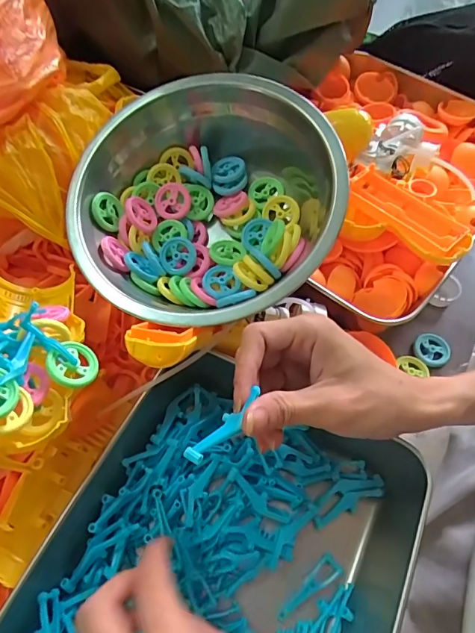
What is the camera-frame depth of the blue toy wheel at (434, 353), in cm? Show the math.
Edges: (412, 350), (451, 350)
True size across the view ≈ 3.3 cm
Size in pixels = 451 - 412 = 39 px
Focal length ≈ 430 px
Distance = focal length × true size / size in pixels = 430 × 3.3 / 39 = 36.4 cm
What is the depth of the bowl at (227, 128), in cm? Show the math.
Edges: (66, 199), (347, 199)
True size across the view ≈ 21.1 cm
Size in pixels = 347 - 66 = 281 px
Distance = focal length × true size / size in pixels = 430 × 21.1 / 281 = 32.3 cm
